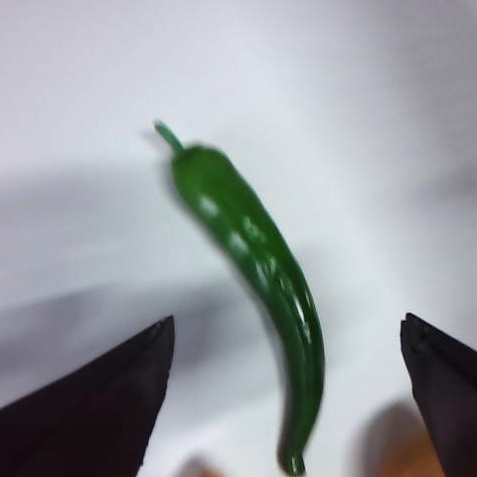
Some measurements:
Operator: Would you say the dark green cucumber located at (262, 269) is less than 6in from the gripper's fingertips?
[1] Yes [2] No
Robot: 1
